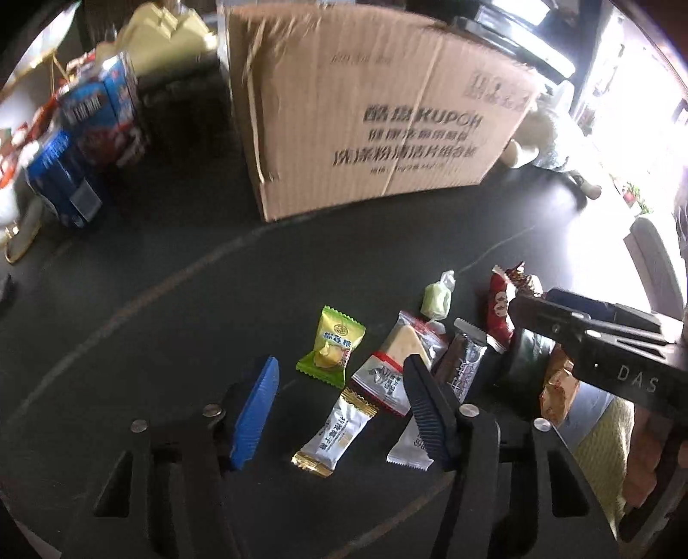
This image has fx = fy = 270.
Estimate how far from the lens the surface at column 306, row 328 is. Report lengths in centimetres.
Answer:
17.3 centimetres.
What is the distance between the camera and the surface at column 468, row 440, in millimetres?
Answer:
62 millimetres.
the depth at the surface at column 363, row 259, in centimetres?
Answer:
19.8 centimetres.
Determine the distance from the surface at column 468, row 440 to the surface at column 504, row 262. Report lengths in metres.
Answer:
0.210 metres.
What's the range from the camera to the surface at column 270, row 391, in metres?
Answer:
0.105 metres.
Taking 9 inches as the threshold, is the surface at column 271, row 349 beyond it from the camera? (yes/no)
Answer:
No.
